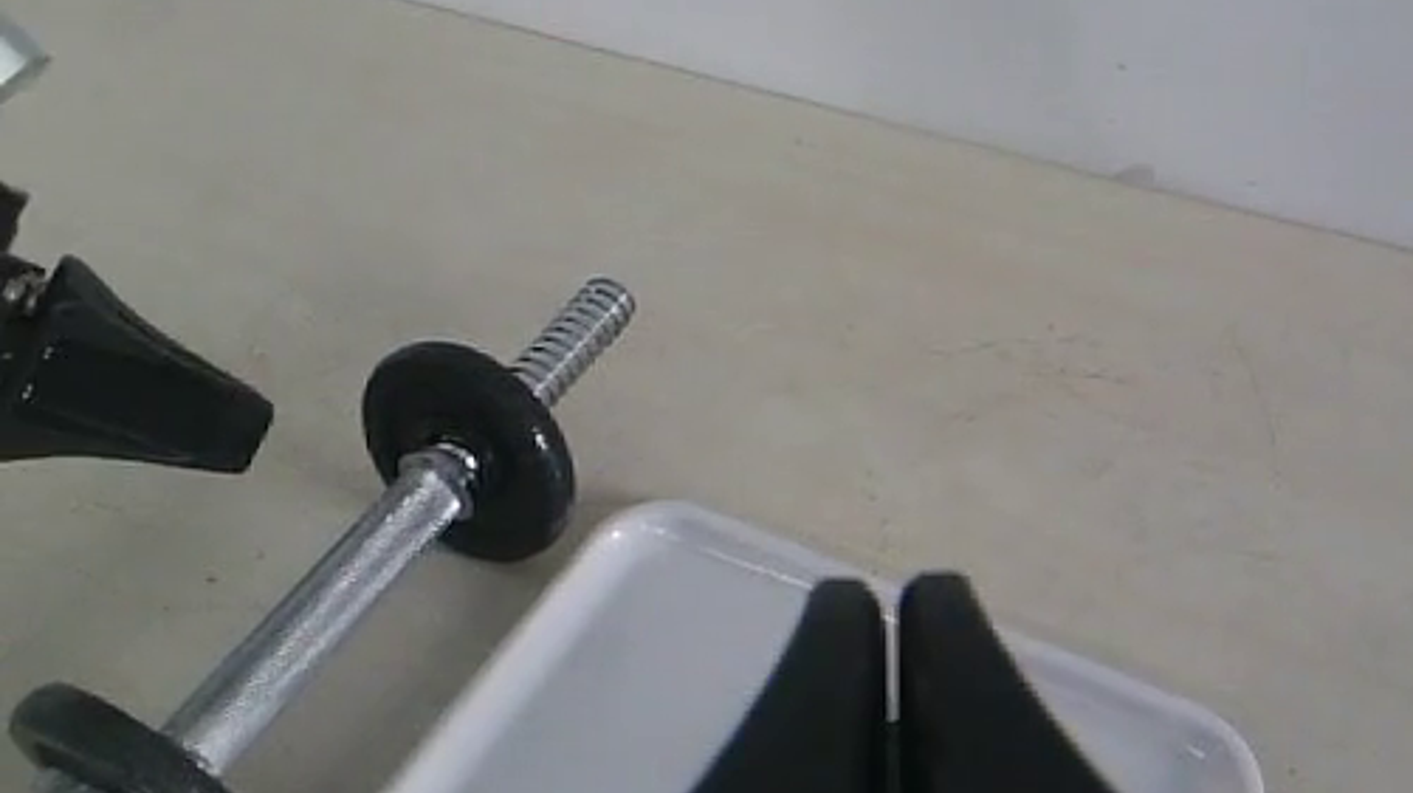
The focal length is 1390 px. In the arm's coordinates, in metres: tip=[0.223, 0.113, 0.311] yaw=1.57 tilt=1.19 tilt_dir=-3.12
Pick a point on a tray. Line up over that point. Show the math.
Tray: at (562, 752)
Going straight down, the gripper lands: below the picture
Gap right in the picture ≈ -0.124 m
Gap up in the picture ≈ 0.187 m
Picture right, in the arm's axes = (cos(yaw), sin(yaw)) = (cos(1.57), sin(1.57)) = (0.001, 1.000)
Picture up, in the arm's axes = (-sin(yaw), cos(yaw)) = (-1.000, 0.001)
Move = gap right × picture right + gap up × picture up = -0.124 × (0.001, 1.000) + 0.187 × (-1.000, 0.001) = (-0.187, -0.124) m
Goal = tip + move = (0.223, 0.113) + (-0.187, -0.124) = (0.036, -0.011) m
Length of the move = √((-0.187)² + (-0.124)²) = 0.224 m
Lined up before the move (within 0.02 m)? 0.224 ≥ 0.02, so no
